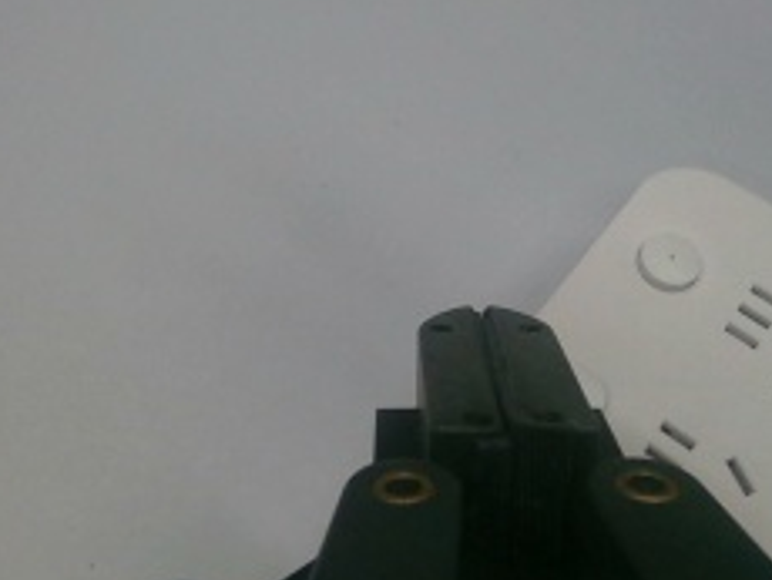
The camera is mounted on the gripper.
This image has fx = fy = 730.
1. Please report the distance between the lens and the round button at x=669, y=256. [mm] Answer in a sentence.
The distance between the lens and the round button at x=669, y=256 is 163 mm.
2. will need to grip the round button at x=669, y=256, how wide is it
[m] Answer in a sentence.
The true width of the round button at x=669, y=256 is 0.015 m.
